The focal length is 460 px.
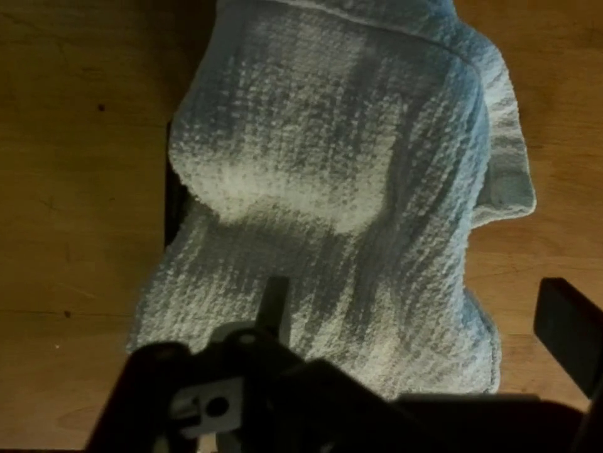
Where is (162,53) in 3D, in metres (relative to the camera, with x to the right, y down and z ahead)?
(-0.089, -0.111, 0.303)

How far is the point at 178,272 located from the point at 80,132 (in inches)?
6.83

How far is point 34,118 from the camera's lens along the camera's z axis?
0.319 m

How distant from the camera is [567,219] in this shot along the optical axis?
353mm

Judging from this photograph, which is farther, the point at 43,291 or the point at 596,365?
the point at 43,291

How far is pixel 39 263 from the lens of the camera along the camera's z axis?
361mm

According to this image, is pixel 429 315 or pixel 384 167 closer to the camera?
pixel 384 167

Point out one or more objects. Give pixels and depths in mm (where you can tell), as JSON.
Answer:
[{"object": "box", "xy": [173, 206]}, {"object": "towel", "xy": [326, 138], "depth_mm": 179}]

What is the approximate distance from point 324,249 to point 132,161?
0.186 m

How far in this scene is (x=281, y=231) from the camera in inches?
8.21

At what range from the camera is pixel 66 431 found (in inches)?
16.95

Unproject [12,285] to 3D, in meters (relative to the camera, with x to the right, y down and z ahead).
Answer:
(-0.222, 0.046, 0.369)

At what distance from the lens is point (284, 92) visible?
6.99 inches

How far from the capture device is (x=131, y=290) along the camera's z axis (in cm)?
37.3

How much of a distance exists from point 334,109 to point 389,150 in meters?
0.026

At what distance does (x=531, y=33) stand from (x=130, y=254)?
0.325 meters

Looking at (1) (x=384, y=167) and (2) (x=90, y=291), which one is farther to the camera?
(2) (x=90, y=291)

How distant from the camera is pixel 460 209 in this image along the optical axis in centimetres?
16.3
